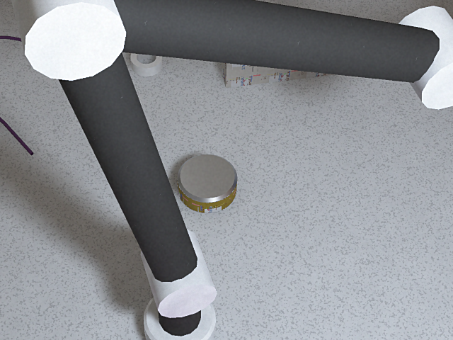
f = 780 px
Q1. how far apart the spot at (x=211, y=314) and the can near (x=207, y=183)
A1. 0.202 m.

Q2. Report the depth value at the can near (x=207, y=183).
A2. 1.095 m.

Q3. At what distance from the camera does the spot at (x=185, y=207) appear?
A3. 1.111 m.

